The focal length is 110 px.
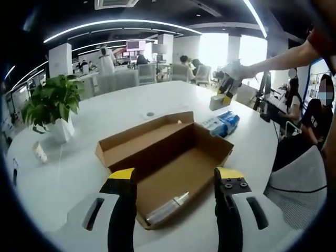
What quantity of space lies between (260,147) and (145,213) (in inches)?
19.85

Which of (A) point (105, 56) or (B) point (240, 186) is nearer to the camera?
(B) point (240, 186)

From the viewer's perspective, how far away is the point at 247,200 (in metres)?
0.05

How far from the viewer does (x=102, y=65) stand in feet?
5.96

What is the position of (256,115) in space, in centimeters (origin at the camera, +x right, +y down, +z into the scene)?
(60.4, -4.5, 62.7)

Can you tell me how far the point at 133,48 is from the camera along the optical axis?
261.9 centimetres

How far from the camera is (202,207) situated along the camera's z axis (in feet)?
0.67

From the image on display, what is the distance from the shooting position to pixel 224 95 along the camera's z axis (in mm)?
438

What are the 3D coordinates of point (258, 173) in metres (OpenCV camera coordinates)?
(0.299, 0.177, 0.269)

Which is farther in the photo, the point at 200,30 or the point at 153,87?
the point at 200,30

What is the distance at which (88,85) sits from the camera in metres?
2.22

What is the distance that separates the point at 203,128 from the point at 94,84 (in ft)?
10.17

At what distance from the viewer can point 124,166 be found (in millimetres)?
228

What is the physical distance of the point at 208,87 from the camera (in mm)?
3868

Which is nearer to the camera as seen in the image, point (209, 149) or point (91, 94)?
point (209, 149)

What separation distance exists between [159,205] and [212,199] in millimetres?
134

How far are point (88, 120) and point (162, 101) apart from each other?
0.48 m
